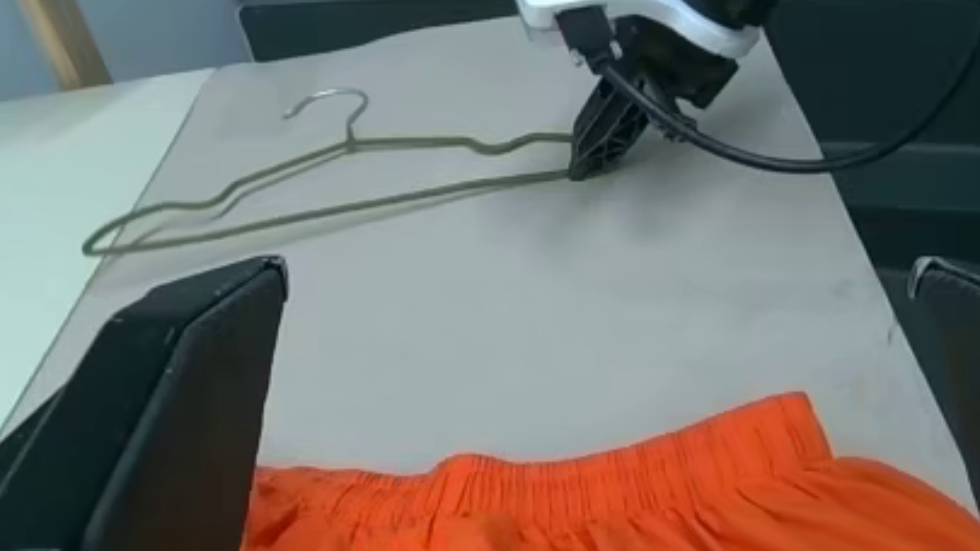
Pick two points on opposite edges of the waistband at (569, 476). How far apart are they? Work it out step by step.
True size ≈ 17.3 cm
Opposite edges: (311, 514), (826, 440)
Size in the image = √((826 - 311)² + (514 - 440)²) = 520 px
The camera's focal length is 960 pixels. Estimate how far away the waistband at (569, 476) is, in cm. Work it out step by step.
Distance from the camera = focal length × true size / size in the image = 960 × 17.3 / 520 = 31.9 cm
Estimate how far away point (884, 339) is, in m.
0.364
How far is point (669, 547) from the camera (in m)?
0.293
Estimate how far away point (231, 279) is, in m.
0.091
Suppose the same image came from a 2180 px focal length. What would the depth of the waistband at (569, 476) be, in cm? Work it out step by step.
Distance from the camera = focal length × true size / size in the image = 2180 × 17.3 / 520 = 72.5 cm
